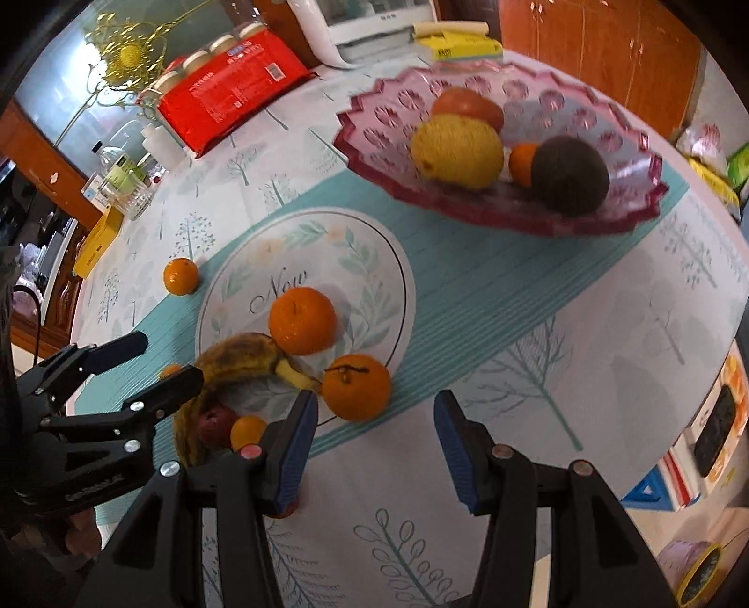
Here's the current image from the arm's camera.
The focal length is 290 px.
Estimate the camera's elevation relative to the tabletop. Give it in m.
0.178 m

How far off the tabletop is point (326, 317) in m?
0.025 m

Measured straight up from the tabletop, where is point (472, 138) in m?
0.064 m

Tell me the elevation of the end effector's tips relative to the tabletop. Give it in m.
0.048 m

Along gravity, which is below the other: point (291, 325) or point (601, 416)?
point (601, 416)

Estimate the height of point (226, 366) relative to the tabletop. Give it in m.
0.027 m

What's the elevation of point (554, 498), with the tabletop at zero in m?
0.095 m

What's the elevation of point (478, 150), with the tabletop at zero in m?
0.058 m

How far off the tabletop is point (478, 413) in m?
0.000 m

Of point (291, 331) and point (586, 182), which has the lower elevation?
point (291, 331)

